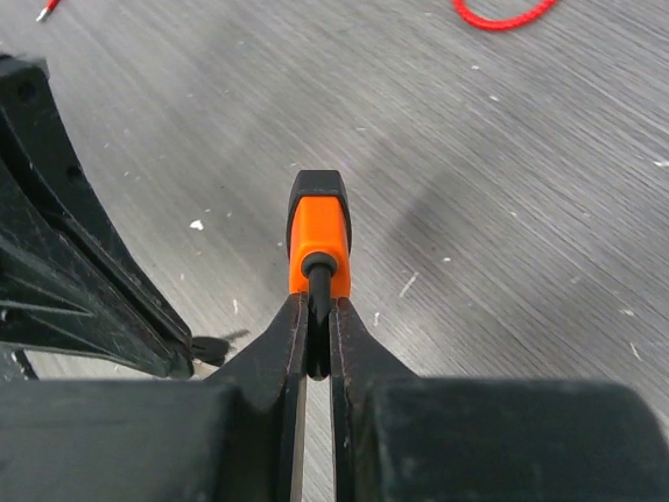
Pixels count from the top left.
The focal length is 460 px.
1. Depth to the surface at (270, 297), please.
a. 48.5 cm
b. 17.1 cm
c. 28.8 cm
c. 28.8 cm
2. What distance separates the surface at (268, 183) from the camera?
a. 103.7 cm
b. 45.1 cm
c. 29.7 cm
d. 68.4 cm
c. 29.7 cm
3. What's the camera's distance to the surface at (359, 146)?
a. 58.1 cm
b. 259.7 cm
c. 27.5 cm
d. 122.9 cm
c. 27.5 cm
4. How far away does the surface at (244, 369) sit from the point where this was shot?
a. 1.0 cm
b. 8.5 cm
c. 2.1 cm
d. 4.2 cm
b. 8.5 cm
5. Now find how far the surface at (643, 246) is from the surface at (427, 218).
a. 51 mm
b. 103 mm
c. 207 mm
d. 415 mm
b. 103 mm
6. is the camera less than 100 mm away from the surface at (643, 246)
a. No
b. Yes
a. No
